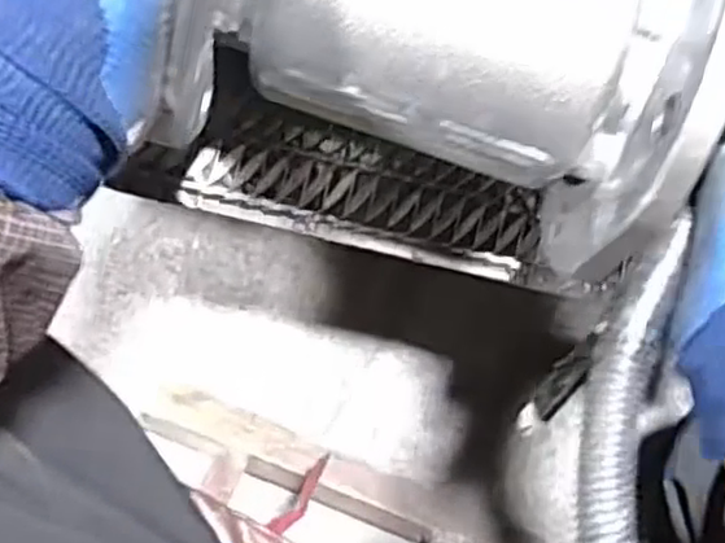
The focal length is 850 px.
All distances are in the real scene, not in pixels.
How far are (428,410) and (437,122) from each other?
380mm

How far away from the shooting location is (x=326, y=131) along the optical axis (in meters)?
0.464

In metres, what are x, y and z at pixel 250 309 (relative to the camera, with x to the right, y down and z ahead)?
(-0.081, 0.026, 0.667)

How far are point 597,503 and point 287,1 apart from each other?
206 millimetres

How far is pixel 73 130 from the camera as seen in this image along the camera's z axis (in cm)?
25.5

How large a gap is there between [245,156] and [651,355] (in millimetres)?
248

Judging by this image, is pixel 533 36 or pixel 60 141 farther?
pixel 533 36

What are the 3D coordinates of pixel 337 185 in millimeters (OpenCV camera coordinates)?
(-12, -47, 461)

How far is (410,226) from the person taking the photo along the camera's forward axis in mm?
460

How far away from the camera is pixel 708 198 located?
0.948 ft

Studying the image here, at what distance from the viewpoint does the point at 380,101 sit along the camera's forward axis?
32.3cm

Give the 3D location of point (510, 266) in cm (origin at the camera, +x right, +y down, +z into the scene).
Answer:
(8.2, -0.4, 46.2)

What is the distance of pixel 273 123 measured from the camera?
464 mm

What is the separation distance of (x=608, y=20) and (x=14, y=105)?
0.653 feet

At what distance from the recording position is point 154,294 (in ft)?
2.182

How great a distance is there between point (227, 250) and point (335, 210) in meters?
0.218

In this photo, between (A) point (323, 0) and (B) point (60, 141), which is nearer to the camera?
(B) point (60, 141)

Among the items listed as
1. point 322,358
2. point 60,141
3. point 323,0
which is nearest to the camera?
point 60,141

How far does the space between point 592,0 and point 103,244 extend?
1.519ft

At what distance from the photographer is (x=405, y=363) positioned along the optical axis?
2.181 feet

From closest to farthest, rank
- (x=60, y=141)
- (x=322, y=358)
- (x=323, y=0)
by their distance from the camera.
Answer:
(x=60, y=141) < (x=323, y=0) < (x=322, y=358)

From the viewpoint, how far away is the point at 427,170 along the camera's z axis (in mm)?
461
